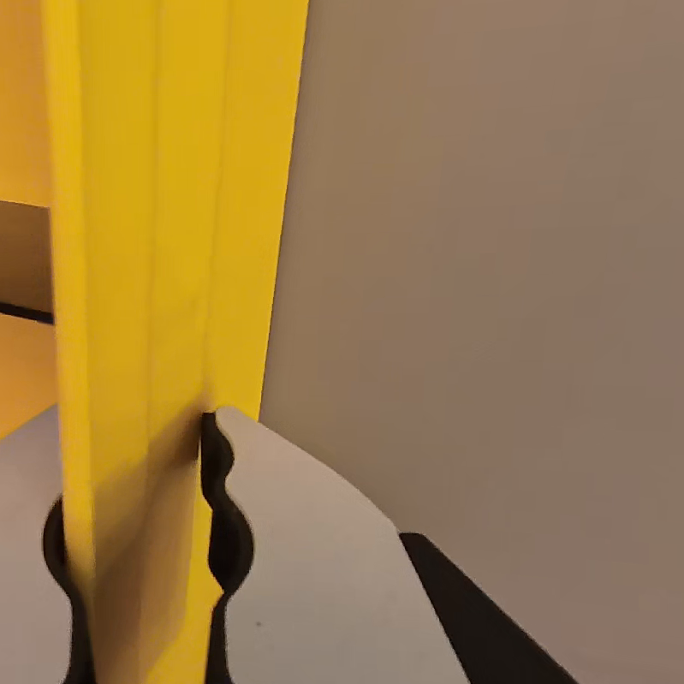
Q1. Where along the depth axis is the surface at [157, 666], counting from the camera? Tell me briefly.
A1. Close to 13.1 cm.

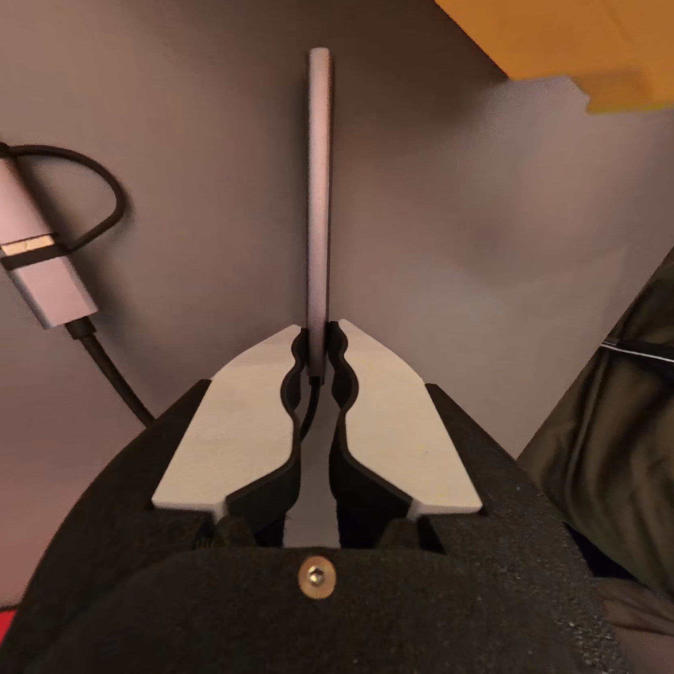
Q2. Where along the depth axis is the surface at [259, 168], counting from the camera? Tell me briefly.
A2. Close to 12.1 cm.

